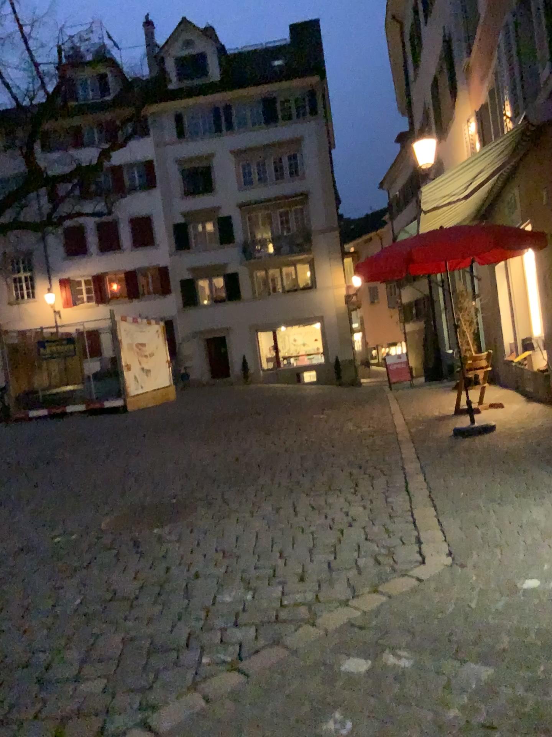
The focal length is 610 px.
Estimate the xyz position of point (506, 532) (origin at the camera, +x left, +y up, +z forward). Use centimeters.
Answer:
(-126, -94, 333)

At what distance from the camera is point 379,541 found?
3.54 meters

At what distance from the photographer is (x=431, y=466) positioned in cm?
484

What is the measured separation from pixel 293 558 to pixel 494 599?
1.19m

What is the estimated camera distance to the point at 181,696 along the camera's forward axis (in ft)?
7.45

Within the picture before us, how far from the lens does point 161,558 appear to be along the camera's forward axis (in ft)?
12.2

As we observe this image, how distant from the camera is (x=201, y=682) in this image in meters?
2.35

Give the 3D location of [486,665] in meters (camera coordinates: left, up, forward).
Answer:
(-0.74, -1.07, 2.14)

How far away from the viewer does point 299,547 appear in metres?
3.62

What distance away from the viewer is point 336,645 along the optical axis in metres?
2.45

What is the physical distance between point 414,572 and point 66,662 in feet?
5.42

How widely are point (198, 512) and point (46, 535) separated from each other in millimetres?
1096

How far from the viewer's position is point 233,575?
3.32 m

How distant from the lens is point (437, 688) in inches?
81.0

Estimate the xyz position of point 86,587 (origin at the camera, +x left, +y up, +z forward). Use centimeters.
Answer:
(106, -127, 342)
